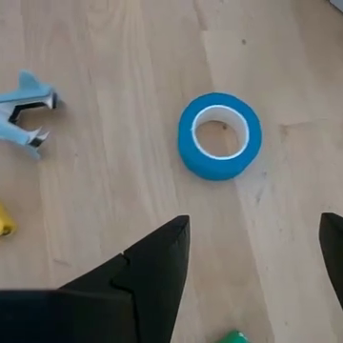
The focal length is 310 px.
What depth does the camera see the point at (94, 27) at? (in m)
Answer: Approximately 0.271 m.
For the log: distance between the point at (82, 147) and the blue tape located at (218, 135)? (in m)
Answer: About 0.104 m apart.
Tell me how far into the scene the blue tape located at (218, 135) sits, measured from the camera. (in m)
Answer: Looks like 0.247 m.
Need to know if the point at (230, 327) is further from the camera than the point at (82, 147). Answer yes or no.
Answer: No.
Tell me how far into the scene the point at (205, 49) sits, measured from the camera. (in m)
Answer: It's 0.268 m away.
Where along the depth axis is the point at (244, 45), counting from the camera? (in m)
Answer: Maybe 0.270 m.
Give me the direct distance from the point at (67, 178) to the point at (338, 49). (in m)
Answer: About 0.264 m, straight-line.
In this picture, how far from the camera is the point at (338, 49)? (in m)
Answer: Looks like 0.271 m.
